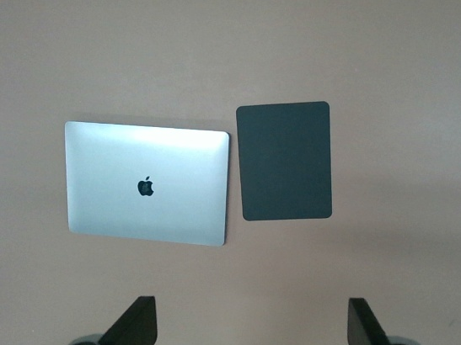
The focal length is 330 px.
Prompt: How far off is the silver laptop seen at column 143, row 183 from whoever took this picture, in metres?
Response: approximately 0.601 metres

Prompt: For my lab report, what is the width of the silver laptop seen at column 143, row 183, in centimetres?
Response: approximately 21.3 centimetres

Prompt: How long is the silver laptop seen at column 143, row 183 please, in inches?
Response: approximately 12.0 inches

